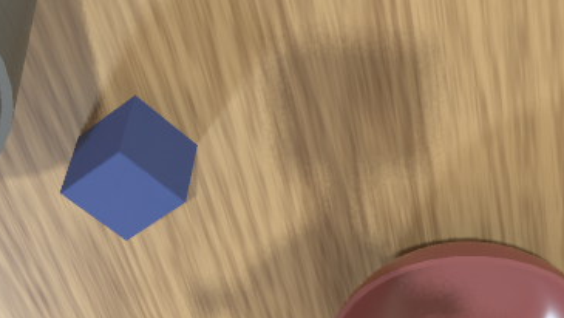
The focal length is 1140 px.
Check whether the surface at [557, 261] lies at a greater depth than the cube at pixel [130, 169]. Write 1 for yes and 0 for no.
1

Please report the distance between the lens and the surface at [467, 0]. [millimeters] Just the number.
397

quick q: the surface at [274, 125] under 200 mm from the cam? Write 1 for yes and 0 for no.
0

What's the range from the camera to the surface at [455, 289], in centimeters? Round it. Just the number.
49

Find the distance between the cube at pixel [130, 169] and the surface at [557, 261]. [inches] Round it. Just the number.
7

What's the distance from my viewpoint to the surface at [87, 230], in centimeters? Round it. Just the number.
49

